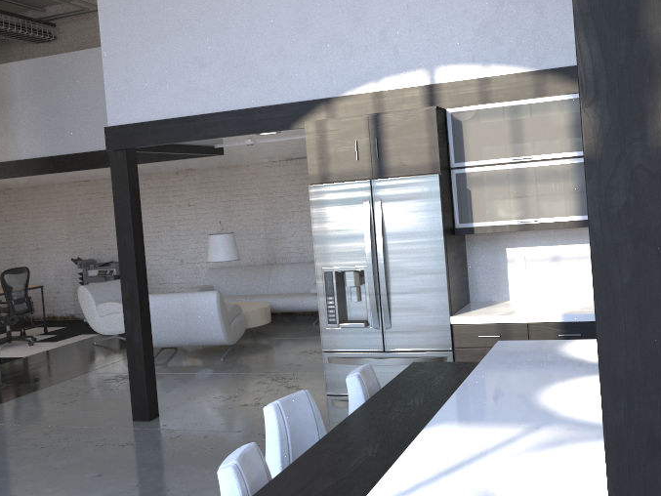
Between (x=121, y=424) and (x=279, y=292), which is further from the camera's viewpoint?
(x=279, y=292)

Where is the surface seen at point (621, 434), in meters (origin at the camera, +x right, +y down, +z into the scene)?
(0.48, 0.31, 1.47)

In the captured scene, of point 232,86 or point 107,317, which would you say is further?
point 107,317

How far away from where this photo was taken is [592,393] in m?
2.93

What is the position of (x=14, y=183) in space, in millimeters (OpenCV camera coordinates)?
(-4692, -962, 12563)

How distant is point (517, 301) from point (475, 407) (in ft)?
10.2

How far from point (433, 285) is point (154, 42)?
299cm

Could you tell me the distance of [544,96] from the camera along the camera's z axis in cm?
571

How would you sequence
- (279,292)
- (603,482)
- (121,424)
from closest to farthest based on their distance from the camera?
(603,482), (121,424), (279,292)

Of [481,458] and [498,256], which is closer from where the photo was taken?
[481,458]

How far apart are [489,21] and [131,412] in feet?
14.0

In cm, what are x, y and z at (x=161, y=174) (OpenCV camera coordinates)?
(-264, -115, 1340)

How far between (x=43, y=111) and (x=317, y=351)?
4.05 metres

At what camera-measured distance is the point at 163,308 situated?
30.6 feet

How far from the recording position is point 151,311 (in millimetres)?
9375

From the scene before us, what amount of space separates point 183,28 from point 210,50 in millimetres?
294

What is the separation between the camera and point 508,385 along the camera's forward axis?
3.14m

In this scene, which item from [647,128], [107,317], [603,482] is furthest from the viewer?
[107,317]

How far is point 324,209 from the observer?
558 cm

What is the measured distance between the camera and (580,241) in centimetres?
575

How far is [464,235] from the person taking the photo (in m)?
5.97

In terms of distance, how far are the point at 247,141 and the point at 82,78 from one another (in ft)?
7.51

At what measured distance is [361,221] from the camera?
5498 millimetres
